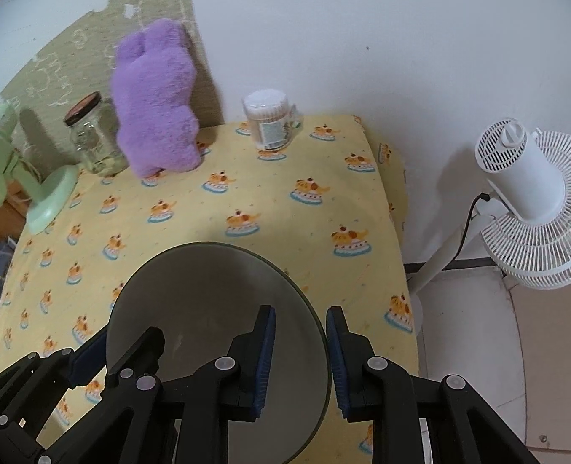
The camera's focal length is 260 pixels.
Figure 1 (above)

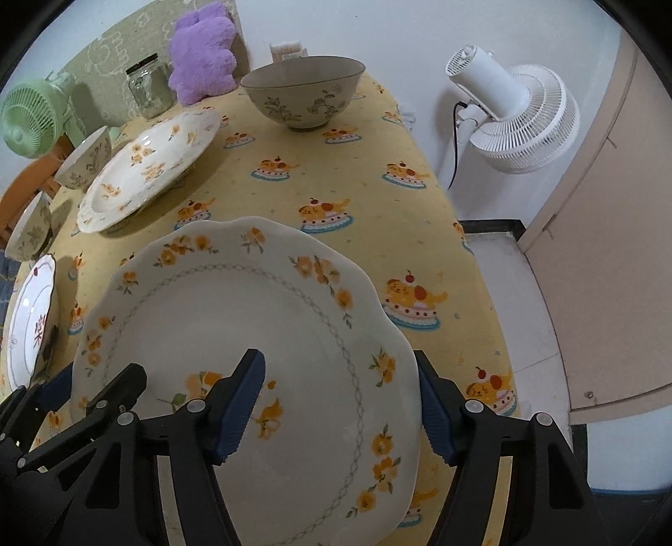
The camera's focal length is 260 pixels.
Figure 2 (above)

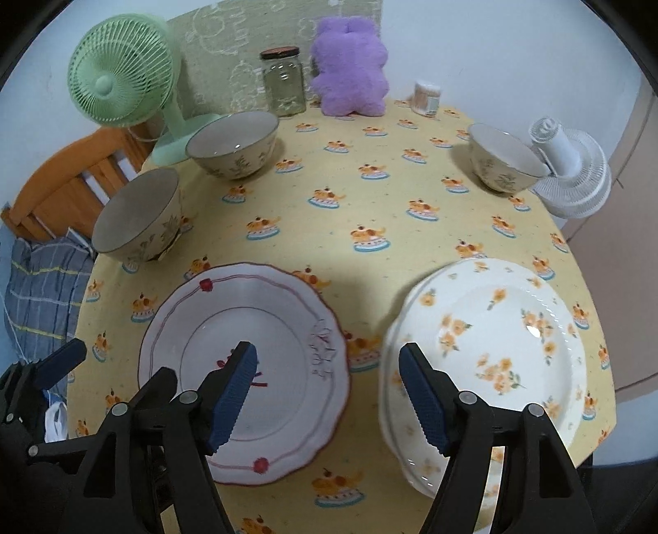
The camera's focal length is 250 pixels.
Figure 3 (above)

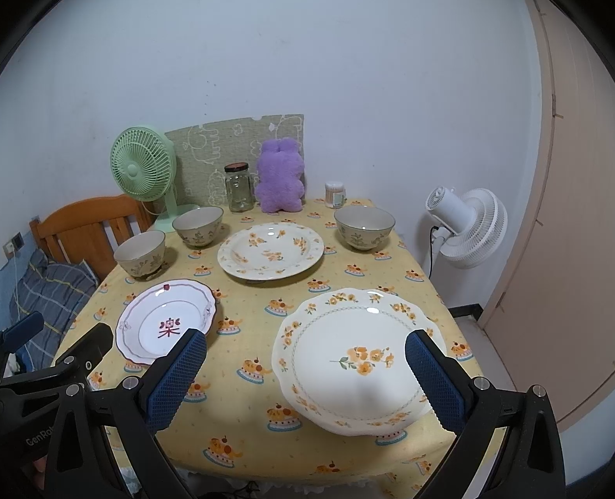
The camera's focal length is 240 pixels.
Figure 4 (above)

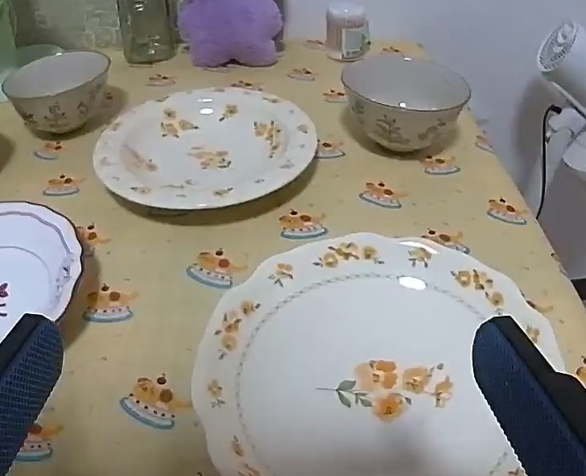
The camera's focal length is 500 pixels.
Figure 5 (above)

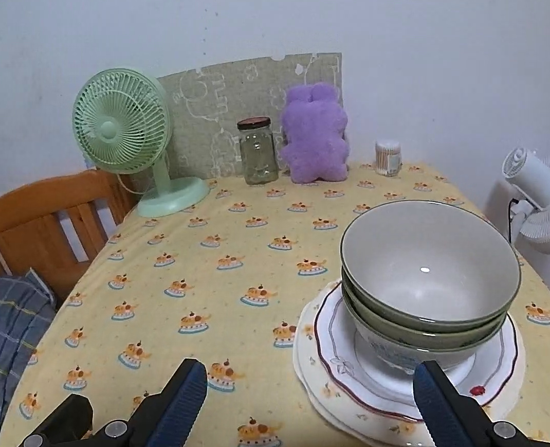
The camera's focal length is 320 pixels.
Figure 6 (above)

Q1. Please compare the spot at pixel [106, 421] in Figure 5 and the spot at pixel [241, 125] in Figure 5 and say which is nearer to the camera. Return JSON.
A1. {"result": "spot at pixel [106, 421] in Figure 5"}

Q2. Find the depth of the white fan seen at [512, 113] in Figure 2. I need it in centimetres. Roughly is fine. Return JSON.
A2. {"result_cm": 31}

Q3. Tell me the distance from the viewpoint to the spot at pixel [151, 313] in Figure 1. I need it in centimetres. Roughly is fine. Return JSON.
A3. {"result_cm": 13}

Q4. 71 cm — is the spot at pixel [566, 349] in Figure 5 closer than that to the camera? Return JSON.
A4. {"result": true}

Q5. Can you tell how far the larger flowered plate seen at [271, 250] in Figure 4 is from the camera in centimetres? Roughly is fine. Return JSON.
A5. {"result_cm": 49}

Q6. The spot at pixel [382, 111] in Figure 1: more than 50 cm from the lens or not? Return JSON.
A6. {"result": false}

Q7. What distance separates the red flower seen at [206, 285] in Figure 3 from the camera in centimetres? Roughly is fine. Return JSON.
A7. {"result_cm": 20}

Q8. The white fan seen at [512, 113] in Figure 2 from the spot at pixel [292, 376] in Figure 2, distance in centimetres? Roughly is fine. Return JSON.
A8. {"result_cm": 54}

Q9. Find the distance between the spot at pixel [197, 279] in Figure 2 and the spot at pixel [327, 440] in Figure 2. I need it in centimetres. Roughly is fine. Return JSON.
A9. {"result_cm": 12}

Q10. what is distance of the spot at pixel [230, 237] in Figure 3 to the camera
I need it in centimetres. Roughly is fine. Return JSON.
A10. {"result_cm": 26}

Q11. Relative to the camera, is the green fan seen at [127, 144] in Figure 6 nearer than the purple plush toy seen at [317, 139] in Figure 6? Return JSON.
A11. {"result": true}

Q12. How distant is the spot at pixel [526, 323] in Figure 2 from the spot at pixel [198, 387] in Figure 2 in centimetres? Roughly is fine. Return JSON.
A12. {"result_cm": 112}

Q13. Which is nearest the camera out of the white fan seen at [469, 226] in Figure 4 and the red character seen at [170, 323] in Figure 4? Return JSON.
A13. {"result": "red character"}

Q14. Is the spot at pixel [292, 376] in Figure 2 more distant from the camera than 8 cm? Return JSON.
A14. {"result": true}

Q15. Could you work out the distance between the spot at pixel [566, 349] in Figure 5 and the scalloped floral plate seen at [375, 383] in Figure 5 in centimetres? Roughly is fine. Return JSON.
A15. {"result_cm": 14}

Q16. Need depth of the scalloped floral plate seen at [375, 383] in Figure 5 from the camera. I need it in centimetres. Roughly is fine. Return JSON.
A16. {"result_cm": 28}

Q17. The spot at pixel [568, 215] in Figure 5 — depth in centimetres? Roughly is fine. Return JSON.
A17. {"result_cm": 103}

